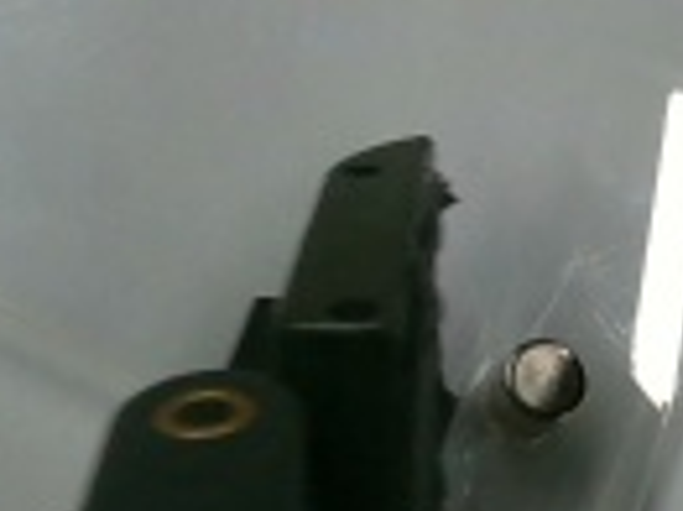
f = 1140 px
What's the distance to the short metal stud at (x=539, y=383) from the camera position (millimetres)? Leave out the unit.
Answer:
113
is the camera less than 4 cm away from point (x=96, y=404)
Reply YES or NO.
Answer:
NO
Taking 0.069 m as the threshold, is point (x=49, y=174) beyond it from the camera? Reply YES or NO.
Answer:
YES
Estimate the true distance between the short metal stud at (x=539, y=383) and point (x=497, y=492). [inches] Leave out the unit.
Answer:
0.5
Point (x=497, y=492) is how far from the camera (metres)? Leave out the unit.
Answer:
0.111
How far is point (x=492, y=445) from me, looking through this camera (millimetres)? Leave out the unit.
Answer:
113
